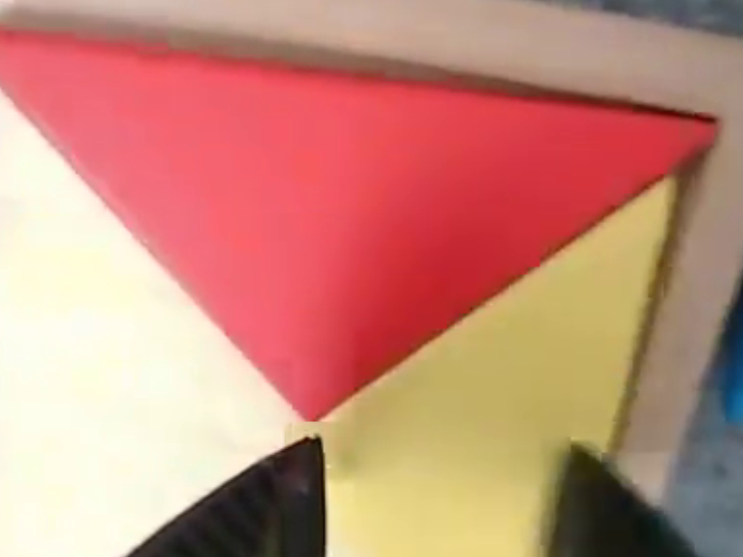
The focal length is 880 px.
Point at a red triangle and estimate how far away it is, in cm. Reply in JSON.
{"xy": [339, 213], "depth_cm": 11.7}
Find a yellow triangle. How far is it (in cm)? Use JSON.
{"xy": [447, 453], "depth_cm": 13.0}
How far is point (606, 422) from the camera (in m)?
0.128
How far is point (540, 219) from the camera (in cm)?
11.7
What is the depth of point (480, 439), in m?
0.129
